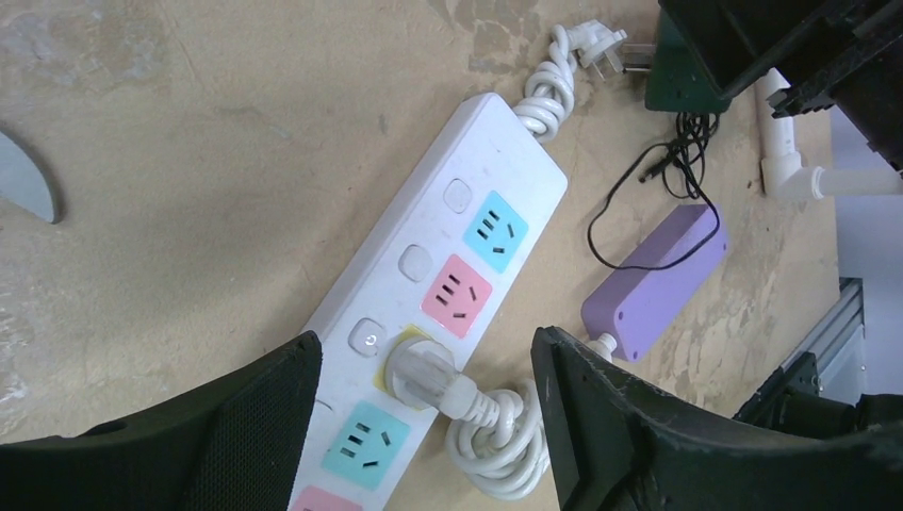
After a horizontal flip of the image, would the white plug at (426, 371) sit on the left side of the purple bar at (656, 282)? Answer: No.
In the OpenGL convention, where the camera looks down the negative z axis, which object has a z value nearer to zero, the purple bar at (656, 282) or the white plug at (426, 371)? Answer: The white plug.
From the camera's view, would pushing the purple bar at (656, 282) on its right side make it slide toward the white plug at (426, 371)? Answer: Yes.
